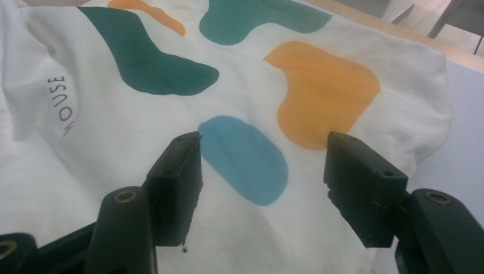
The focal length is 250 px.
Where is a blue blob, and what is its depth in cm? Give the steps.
Pixel: (245, 155)
Opposite edges: (208, 120), (281, 193)
Size in the image = sqrt((281 - 208)^2 + (193 - 120)^2) = 103 px
True size ≈ 7.0 cm
Distance = focal length * true size / size in the image = 250 * 7.0 / 103 = 17.0 cm
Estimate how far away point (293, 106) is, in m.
0.194
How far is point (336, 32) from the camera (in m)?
0.229
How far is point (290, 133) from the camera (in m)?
0.183
